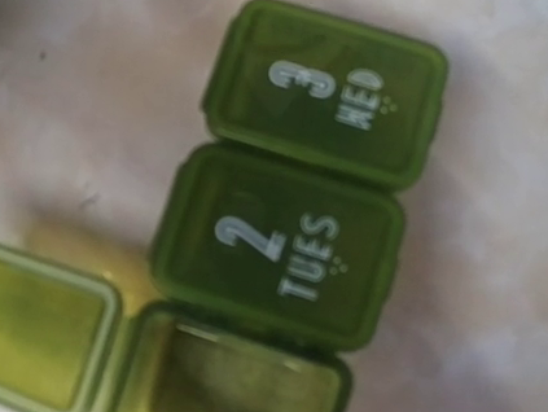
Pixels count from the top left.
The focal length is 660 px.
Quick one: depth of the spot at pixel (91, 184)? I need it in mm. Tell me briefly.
Estimated at 140 millimetres.
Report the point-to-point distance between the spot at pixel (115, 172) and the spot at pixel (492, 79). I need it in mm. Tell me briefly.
Somewhere around 85 millimetres.
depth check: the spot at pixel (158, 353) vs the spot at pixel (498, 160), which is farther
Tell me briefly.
Probably the spot at pixel (498, 160).
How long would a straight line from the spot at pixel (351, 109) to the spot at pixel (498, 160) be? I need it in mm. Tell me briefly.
approx 42 millimetres
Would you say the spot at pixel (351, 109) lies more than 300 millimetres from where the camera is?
Nope.
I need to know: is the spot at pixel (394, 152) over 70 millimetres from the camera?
Yep.
